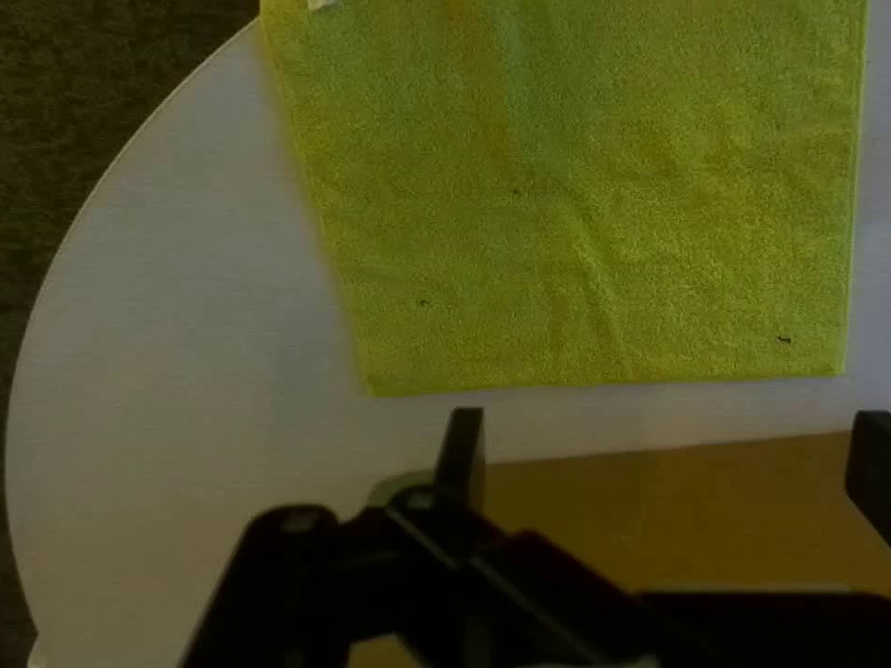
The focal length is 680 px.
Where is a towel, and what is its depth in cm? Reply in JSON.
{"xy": [576, 156], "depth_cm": 45.3}
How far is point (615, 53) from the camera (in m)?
0.422
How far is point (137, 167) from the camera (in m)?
0.470
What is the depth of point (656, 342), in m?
0.516
